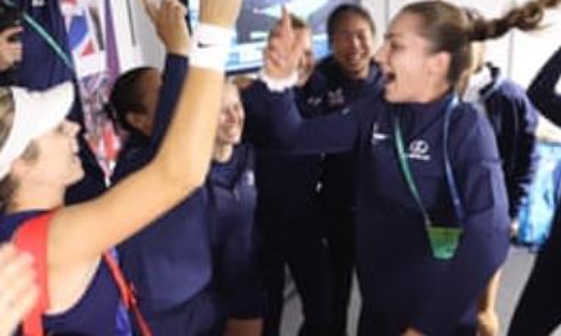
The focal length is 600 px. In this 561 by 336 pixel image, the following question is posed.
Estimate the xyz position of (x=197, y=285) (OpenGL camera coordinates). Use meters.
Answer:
(-0.24, -0.35, -1.79)

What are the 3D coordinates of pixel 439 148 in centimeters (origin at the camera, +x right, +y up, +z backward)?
(40, 5, -150)

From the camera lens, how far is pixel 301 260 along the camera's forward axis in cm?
249

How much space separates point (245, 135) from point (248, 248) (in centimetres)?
38

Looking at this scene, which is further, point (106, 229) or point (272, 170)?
point (272, 170)

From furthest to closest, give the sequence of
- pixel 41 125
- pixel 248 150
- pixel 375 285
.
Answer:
pixel 248 150 > pixel 375 285 > pixel 41 125

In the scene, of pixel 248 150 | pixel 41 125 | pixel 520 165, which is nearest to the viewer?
pixel 41 125

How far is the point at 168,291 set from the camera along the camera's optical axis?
5.66 feet

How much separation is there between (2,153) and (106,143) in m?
1.91

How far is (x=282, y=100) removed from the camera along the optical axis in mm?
1760

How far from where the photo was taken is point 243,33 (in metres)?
4.07

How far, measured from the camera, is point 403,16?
1.57 metres

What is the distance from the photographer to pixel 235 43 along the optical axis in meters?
4.02

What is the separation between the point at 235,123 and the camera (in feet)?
6.29

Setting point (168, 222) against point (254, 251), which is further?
point (254, 251)

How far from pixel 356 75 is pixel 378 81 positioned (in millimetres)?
108

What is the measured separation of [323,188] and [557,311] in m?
1.10

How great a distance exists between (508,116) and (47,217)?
78.7 inches

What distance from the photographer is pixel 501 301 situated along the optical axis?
3.35 meters

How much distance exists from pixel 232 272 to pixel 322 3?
2844 mm

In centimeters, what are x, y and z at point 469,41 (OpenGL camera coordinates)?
(51, 34, -160)

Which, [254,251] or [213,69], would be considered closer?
[213,69]

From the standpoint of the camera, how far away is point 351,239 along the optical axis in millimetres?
2702
